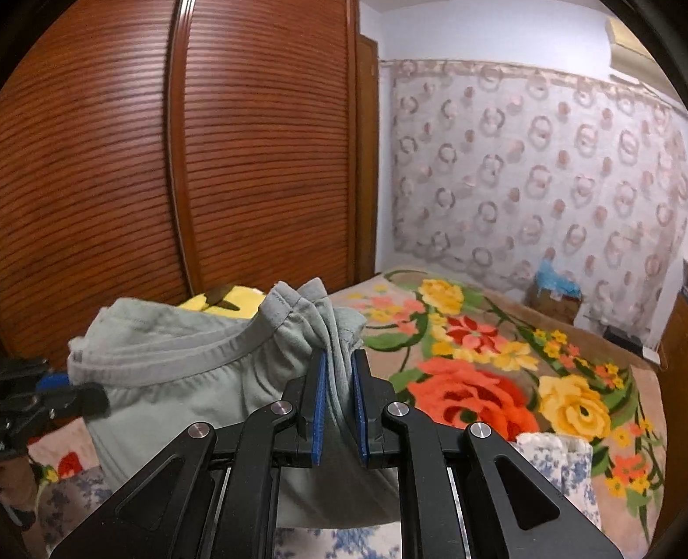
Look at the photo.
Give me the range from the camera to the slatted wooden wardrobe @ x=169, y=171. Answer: Approx. 581 millimetres.
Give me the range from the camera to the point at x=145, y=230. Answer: Approx. 575 millimetres.
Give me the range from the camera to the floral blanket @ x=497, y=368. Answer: Approx. 721 millimetres.
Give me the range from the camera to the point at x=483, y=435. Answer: Approx. 63 millimetres.
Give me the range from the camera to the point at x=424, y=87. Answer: Approx. 1515 millimetres.
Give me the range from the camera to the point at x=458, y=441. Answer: Approx. 65 millimetres.
